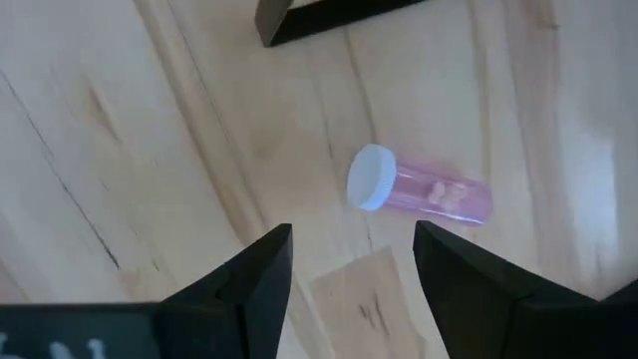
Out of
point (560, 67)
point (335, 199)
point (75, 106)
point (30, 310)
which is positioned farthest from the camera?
point (560, 67)

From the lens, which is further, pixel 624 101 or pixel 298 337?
pixel 624 101

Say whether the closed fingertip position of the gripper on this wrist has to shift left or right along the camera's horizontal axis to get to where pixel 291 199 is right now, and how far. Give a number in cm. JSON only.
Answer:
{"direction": "left", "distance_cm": 2.4}

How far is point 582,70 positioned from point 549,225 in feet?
0.28

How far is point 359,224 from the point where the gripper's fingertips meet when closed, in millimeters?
40

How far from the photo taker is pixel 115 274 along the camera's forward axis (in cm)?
12.3

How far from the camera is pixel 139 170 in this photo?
0.12 meters

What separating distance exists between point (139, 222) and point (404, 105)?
120 mm

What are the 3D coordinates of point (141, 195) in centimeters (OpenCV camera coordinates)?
(-6.9, 0.6, 12.0)

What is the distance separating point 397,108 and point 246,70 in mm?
66

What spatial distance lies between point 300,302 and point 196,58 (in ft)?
0.36

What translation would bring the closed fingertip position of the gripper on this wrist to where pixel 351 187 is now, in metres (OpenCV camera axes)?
(0.002, -0.015, 0.035)

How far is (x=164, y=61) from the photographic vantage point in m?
0.12

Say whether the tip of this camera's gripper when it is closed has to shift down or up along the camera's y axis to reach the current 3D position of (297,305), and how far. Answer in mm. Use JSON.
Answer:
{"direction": "down", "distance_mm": 39}

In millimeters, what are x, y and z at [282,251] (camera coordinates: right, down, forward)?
(-12, 20, 92)

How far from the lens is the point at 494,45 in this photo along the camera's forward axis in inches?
5.97

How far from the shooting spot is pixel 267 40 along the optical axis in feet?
0.40

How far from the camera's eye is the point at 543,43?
6.28 inches

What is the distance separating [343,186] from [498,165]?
0.280 feet

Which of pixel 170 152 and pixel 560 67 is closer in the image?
pixel 170 152

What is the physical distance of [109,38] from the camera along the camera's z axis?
0.356 ft

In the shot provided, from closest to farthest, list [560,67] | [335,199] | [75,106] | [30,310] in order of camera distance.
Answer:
[30,310], [75,106], [335,199], [560,67]

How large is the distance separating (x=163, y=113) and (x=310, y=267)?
88mm

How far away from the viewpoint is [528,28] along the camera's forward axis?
0.15 m

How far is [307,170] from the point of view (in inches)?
5.39

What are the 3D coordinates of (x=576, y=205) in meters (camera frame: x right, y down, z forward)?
(0.148, 0.015, 0.187)

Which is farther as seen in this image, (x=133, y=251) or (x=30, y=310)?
(x=133, y=251)
